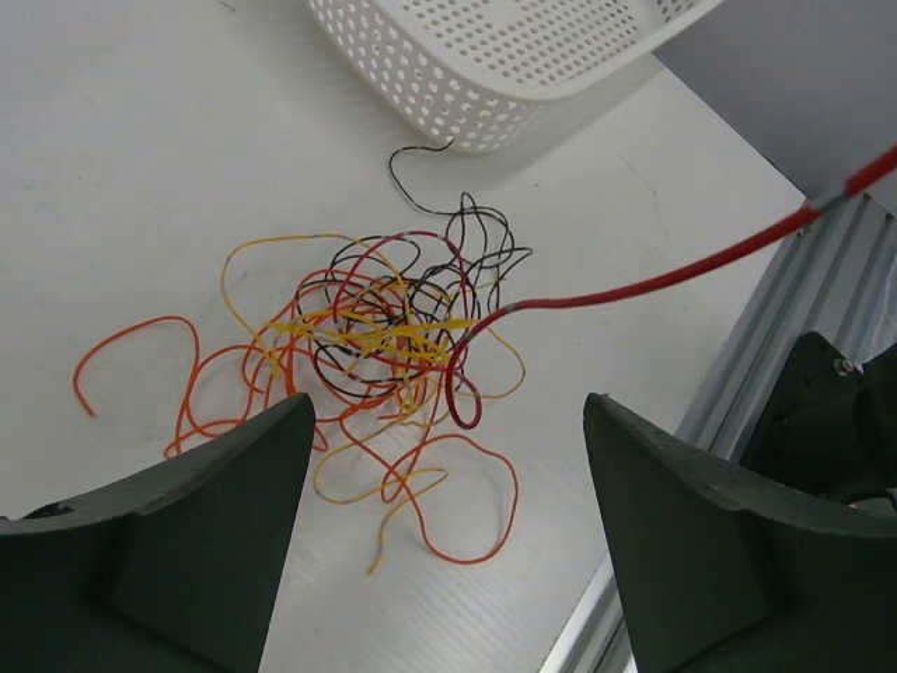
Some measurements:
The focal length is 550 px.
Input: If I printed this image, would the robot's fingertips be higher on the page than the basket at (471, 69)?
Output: no
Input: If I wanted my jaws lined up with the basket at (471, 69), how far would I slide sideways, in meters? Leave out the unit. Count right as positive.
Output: 0.024
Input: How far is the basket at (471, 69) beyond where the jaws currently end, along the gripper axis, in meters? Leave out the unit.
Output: 0.219
